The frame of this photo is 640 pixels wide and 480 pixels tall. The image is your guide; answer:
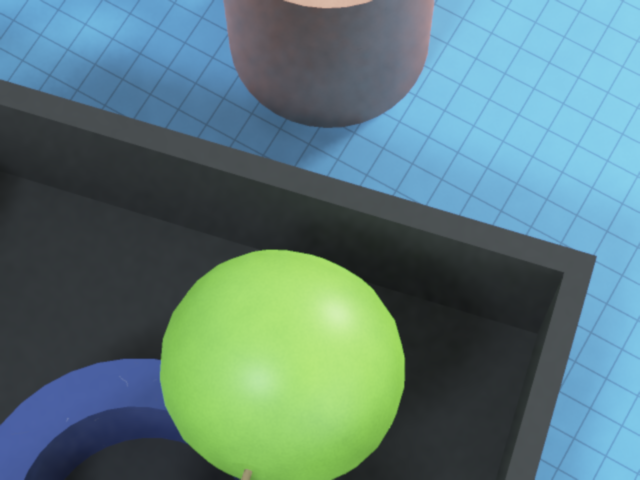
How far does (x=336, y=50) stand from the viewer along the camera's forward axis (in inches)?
21.81

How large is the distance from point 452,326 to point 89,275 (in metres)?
0.135

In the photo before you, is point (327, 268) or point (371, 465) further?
point (371, 465)

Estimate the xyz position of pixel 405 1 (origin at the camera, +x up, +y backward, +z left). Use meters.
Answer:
(0.080, -0.540, -0.029)

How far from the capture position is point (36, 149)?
0.572 metres

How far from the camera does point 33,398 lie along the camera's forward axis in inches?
20.90

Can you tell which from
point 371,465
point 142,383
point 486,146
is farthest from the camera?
point 486,146

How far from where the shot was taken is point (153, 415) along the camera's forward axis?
54.1cm

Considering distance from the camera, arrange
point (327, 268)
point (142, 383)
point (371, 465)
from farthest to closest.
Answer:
1. point (371, 465)
2. point (142, 383)
3. point (327, 268)

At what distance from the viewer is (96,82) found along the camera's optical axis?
62.4cm

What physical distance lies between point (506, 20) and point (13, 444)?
0.254 m

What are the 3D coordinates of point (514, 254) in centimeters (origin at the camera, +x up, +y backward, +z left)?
(-0.5, -52.1, -6.3)

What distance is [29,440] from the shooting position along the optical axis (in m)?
0.526

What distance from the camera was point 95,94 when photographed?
62.3 centimetres

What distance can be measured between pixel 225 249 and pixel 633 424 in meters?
0.161

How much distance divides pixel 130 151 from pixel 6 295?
0.088 metres

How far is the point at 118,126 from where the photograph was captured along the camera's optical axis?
1.760 feet

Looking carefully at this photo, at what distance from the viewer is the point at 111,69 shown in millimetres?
626

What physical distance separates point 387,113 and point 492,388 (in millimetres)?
115

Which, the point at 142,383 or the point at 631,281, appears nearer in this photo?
the point at 142,383

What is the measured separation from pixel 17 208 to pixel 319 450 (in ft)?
0.626

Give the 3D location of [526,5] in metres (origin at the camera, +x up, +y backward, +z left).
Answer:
(0.092, -0.634, -0.081)
